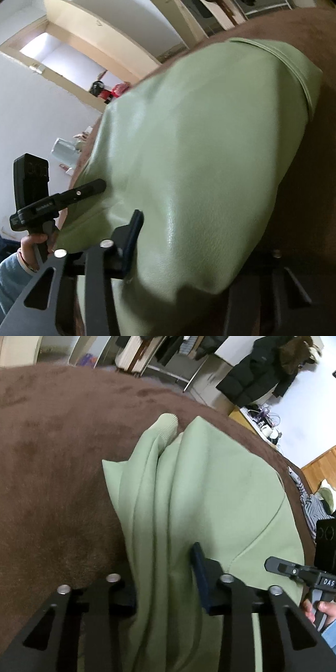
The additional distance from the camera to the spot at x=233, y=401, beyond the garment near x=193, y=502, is 1.079 m.
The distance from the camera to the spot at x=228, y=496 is 0.172 m.
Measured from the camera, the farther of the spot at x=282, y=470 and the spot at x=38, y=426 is the spot at x=282, y=470.
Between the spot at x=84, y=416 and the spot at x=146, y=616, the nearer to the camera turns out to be the spot at x=146, y=616.
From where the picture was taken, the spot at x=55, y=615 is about 0.049 m away.
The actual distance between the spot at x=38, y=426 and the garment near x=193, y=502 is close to 0.188 m.
